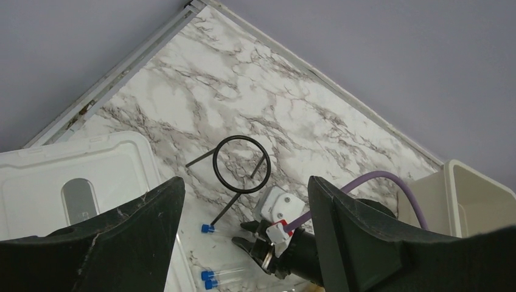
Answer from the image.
How far are the tips of the gripper jaws from the blue cap located at (207, 274), in inches? Answer in JSON.
=> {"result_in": 11.8}
What's the left-right separation from the fingertips to the white lid located at (108, 159), in inches? Answer in JSON. Use signs: + is right.
=> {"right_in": -8.6}
remaining end effector advance to the white lid located at (108, 159), in inches? Answer in JSON.
=> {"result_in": 6.3}
